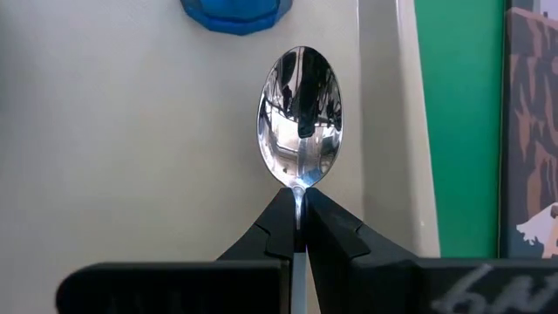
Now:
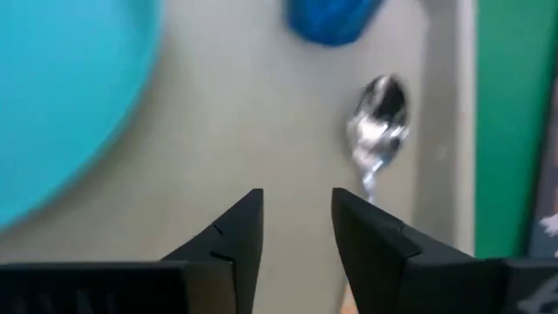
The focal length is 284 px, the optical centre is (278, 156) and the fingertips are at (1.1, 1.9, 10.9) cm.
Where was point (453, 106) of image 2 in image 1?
[397, 94]
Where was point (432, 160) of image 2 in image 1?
[379, 163]
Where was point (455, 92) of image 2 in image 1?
[399, 71]
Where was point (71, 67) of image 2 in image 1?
out of view
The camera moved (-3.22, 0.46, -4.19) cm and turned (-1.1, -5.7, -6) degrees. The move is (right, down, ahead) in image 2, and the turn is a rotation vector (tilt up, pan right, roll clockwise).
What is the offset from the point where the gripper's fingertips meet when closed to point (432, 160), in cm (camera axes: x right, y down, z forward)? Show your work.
In image 1: (379, 163)
Lens distortion: small
Without the rotation = (379, 163) rotated by (1.1, 5.7, 6) degrees = (411, 170)
Disparity in x = 411 − 432 = -21 px
Pixels from centre = 411 − 278 = 133 px
Depth = (focal length × move right − pixels from centre × move ahead) ÷ disparity = (284 × (-3.22) − 133 × (-4.19)) ÷ (-21) = (-914.48 − (-557.27)) ÷ (-21) = -357.21 ÷ (-21) = 17.0 cm
Right of the camera = (x − centre x) × depth ÷ focal length = (432 − 278) × 17.0 ÷ 284 = 9.2 cm
Down from the camera = (y − centre y) × depth ÷ focal length = (160 − 156) × 17.0 ÷ 284 = 0.2 cm
From the fingertips = (right, down, depth) − fingertips = (9.2, 0.2, 17.0) − (1.1, 1.9, 10.9) = (8.1, -1.7, 6.1) cm
Is that point where the fingertips would close? no
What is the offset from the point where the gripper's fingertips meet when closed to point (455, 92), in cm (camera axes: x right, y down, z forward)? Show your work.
In image 1: (399, 71)
Lens distortion: small, but there's too little parallax to triangulate reliably
Estimated depth ≈ 16.2 cm
Right of the camera = (x − centre x) × depth ÷ focal length = (455 − 278) × 16.2 ÷ 284 = 10.1 cm
Down from the camera = (y − centre y) × depth ÷ focal length = (92 − 156) × 16.2 ÷ 284 = -3.7 cm
From the fingertips = (right, down, depth) − fingertips = (10.1, -3.7, 16.2) − (1.1, 1.9, 10.9) = (9.0, -5.6, 5.3) cm
Is that point where the fingertips would close? no
